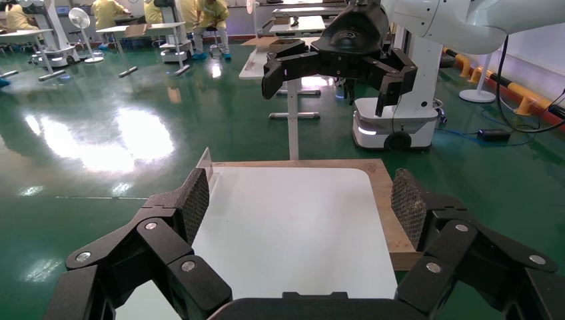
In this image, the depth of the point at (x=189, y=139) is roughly 278.6 cm.
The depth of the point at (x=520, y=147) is 240.5 cm.
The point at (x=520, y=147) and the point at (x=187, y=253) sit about 307.3 cm from each other.
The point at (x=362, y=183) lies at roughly 89.5 cm from the camera.
